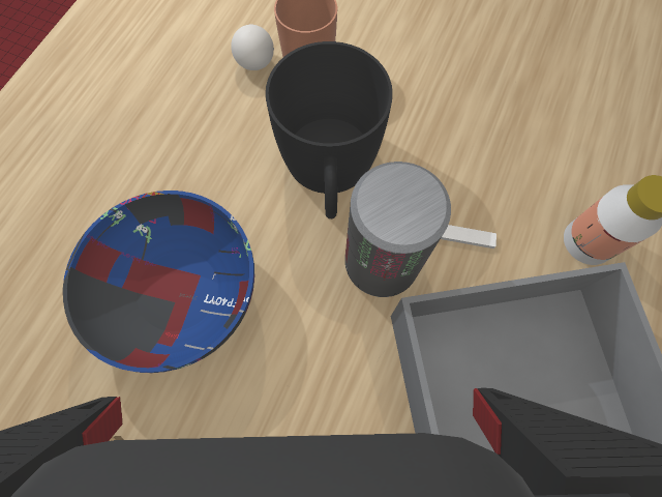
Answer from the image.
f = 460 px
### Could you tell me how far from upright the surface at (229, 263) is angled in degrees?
55

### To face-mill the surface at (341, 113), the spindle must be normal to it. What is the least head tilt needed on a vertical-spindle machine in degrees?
80

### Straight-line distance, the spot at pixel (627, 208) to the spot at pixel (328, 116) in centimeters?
27.1

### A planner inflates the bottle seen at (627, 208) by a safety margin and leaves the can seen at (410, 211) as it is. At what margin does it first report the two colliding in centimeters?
13.5

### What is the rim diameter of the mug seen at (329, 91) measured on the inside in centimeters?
9.5

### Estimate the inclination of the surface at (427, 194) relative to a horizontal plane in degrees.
0

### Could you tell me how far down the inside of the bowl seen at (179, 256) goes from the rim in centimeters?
4.6

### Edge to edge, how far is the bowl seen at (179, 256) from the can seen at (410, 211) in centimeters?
7.4

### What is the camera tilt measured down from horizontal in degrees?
70

